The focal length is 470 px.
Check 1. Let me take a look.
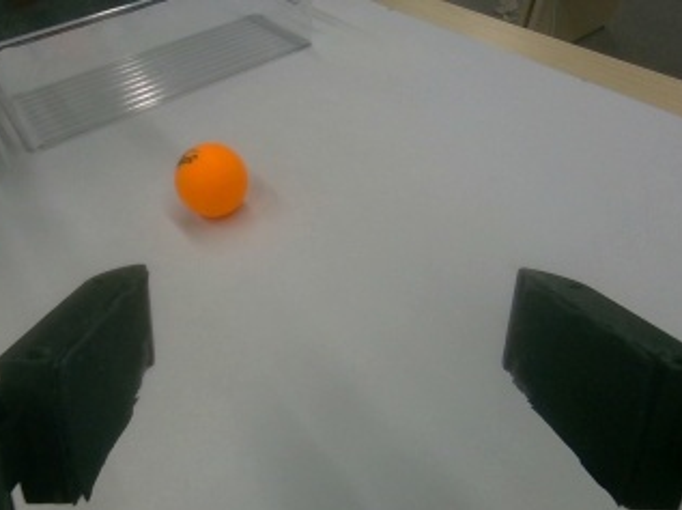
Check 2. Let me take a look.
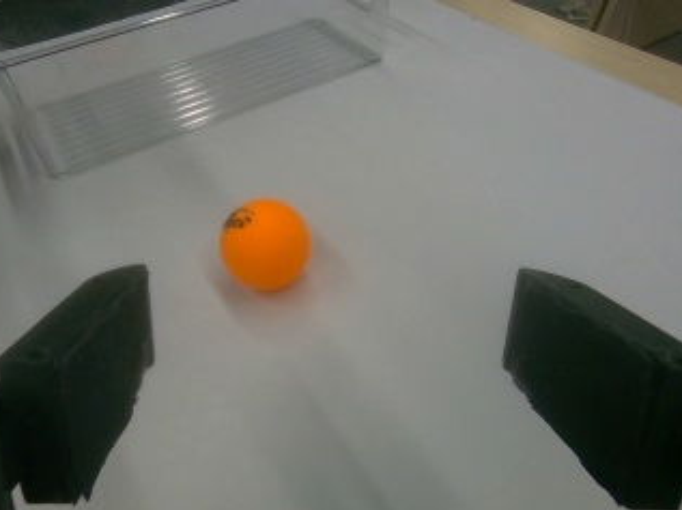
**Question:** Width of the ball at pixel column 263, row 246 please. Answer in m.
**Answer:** 0.039 metres

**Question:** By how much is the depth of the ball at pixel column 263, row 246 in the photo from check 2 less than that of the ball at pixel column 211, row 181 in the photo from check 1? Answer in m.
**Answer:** 0.052 metres

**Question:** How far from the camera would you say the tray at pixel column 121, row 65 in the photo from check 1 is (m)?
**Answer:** 0.401 metres

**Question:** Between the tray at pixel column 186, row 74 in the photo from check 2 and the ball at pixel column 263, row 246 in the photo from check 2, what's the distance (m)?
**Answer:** 0.220 metres

